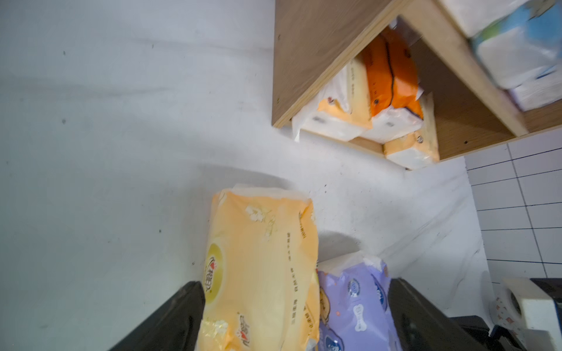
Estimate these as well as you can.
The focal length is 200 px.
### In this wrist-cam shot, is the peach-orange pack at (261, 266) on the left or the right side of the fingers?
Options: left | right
left

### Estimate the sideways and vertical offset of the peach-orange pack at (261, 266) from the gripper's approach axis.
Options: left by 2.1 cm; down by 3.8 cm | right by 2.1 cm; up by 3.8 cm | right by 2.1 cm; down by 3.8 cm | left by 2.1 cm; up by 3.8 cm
left by 2.1 cm; down by 3.8 cm

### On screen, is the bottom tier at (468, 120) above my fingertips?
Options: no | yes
yes

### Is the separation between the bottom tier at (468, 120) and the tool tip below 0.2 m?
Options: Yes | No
No

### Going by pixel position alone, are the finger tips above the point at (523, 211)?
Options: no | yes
no

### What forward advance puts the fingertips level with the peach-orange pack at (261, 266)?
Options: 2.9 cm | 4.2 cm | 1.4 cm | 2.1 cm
4.2 cm

